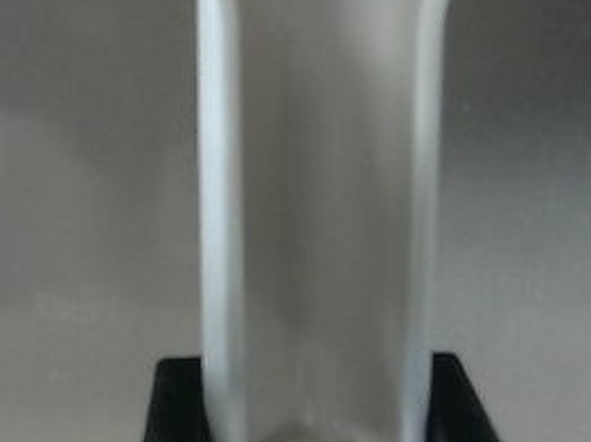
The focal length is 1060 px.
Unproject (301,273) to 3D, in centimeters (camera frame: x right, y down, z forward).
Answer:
(0.1, 0.8, 15.5)

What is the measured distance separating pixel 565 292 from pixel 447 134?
0.05 metres

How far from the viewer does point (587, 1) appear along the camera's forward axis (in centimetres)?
20.8

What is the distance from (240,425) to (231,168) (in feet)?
0.12

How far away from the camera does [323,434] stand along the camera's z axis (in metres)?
0.16

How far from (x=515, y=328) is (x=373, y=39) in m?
0.11

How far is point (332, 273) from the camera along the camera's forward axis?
0.508ft

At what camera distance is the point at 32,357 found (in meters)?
0.23

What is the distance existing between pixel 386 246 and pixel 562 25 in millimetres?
82

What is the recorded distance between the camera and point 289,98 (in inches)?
5.96

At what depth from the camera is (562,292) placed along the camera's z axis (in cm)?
24.0

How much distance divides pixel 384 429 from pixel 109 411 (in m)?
0.10

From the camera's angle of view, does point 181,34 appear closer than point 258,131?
No

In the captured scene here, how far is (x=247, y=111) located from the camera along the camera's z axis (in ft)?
0.48

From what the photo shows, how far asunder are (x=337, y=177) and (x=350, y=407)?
0.109 feet

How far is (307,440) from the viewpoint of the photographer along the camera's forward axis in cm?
15.7

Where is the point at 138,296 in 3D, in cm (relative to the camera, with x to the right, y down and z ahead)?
(-3.4, 1.6, 22.6)

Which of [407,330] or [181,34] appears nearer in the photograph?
[407,330]

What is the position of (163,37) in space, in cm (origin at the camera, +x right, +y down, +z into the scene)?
(-2.5, -3.5, 19.9)

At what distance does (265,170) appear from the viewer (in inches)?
5.95
